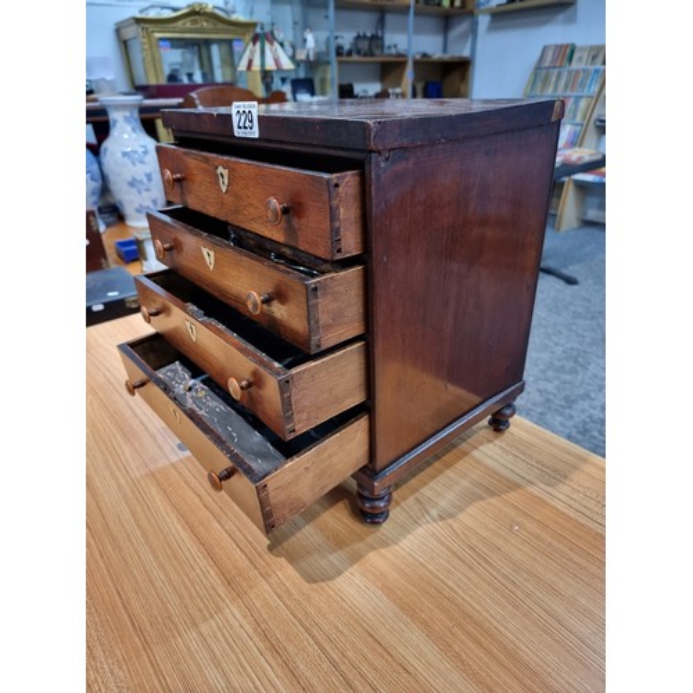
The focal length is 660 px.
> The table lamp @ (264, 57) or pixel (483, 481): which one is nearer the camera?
Pixel (483, 481) is the nearer one.
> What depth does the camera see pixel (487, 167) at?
Roughly 95.1 cm.
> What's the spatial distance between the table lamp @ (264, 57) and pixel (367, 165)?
About 274.3 cm apart.
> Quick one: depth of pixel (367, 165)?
It's about 81.2 cm away.
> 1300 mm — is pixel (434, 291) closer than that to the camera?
Yes.
